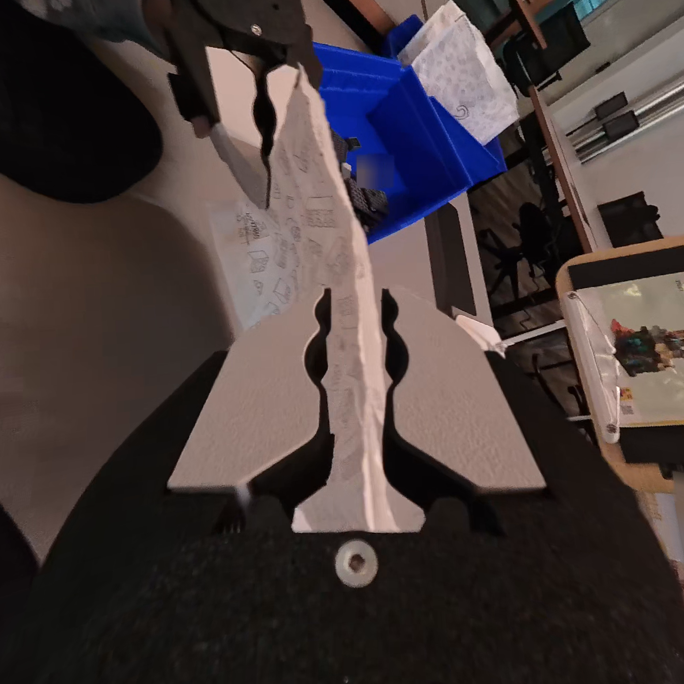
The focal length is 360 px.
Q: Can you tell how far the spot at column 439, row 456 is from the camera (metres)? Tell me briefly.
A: Along the camera's viewing axis, the spot at column 439, row 456 is 0.069 m out.
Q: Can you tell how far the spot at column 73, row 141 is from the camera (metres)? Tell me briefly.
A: Along the camera's viewing axis, the spot at column 73, row 141 is 0.255 m out.
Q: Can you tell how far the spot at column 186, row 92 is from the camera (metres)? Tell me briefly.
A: Along the camera's viewing axis, the spot at column 186, row 92 is 0.210 m out.
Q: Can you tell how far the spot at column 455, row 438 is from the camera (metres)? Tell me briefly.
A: Along the camera's viewing axis, the spot at column 455, row 438 is 0.072 m out.
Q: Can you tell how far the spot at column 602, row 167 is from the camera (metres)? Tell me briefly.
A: Along the camera's viewing axis, the spot at column 602, row 167 is 4.190 m out.
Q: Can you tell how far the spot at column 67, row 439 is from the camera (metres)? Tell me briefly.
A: Along the camera's viewing axis, the spot at column 67, row 439 is 0.234 m out.
